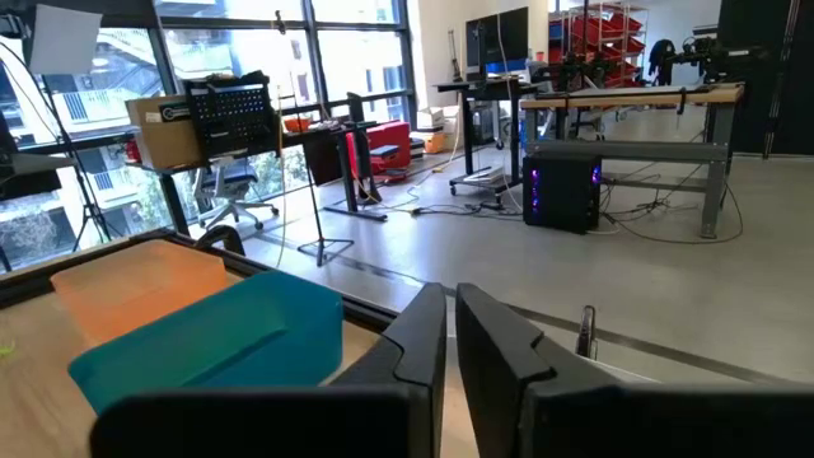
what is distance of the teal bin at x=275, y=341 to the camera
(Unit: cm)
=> approx. 32.2 centimetres
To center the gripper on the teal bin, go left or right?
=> left
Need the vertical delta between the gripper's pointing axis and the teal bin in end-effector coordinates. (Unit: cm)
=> down 14.0 centimetres
